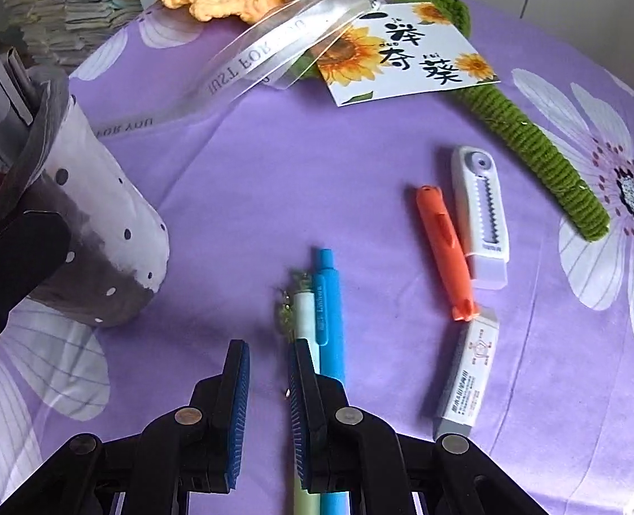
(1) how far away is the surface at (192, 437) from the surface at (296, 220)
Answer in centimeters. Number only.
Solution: 11.4
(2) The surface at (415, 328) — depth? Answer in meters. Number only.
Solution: 0.146
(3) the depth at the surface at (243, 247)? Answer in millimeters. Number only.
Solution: 158
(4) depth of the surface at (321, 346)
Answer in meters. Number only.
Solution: 0.133
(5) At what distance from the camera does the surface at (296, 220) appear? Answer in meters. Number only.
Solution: 0.164
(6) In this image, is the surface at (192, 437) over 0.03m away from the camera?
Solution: Yes
